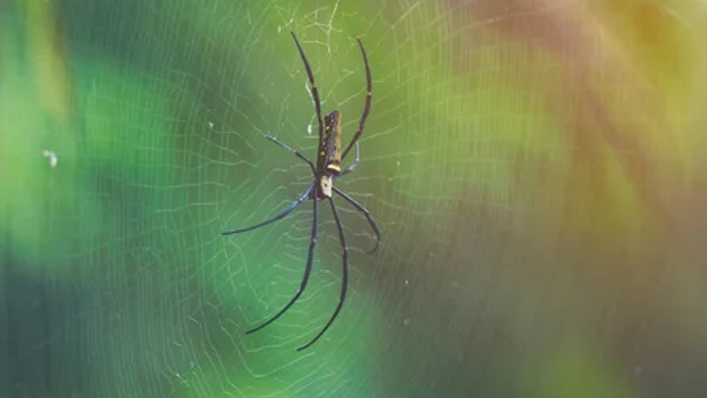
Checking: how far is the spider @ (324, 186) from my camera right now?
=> Approximately 0.635 m.
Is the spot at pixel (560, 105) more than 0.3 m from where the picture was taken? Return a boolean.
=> True
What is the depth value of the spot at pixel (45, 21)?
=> Approximately 0.450 m.
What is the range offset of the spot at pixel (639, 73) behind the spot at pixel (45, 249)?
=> Approximately 0.219 m.
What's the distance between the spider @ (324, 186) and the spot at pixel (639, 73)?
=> Approximately 0.170 m.
